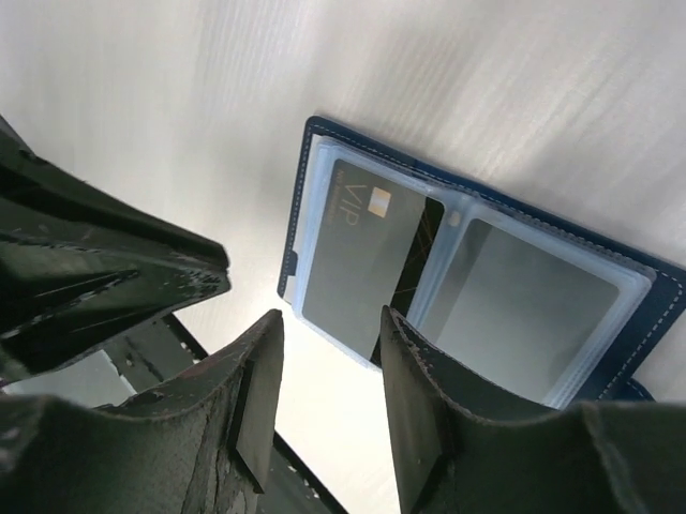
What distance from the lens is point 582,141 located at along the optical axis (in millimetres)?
134

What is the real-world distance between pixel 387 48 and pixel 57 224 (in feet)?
0.444

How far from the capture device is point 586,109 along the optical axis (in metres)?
0.131

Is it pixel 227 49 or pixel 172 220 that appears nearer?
pixel 227 49

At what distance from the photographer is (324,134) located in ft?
0.618

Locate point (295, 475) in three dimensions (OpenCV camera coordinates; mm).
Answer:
(-33, 149, 289)

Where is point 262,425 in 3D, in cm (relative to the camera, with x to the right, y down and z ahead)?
(-1.9, 4.0, 10.1)

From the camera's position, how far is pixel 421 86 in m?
0.160

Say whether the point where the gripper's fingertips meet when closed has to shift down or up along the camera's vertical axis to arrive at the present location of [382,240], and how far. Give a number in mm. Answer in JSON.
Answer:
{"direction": "up", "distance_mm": 29}

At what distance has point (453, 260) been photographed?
16.5 cm

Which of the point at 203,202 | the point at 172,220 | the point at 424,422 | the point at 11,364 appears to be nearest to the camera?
the point at 424,422

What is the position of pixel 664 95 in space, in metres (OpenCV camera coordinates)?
(0.092, -0.047, 0.119)

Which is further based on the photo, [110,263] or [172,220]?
[172,220]

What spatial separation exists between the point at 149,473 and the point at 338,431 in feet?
0.714

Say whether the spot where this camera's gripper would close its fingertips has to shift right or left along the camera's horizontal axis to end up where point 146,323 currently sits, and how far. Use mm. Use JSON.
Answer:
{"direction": "left", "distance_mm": 77}

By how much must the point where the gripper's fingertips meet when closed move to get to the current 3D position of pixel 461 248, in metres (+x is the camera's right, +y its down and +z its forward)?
(0.049, -0.025, 0.012)

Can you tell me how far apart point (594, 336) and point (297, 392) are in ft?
0.576

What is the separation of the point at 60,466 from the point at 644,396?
0.165 metres

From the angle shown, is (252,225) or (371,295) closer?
(371,295)

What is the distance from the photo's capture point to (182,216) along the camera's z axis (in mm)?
281

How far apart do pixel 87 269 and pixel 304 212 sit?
9.7 centimetres

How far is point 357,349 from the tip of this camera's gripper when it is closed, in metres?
0.065

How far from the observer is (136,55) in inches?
10.24

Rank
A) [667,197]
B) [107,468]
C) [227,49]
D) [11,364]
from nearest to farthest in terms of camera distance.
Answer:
1. [107,468]
2. [667,197]
3. [11,364]
4. [227,49]

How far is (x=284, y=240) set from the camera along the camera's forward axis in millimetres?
229

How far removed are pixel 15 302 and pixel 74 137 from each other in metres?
0.249

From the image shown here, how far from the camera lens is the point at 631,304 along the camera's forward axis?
13.4cm
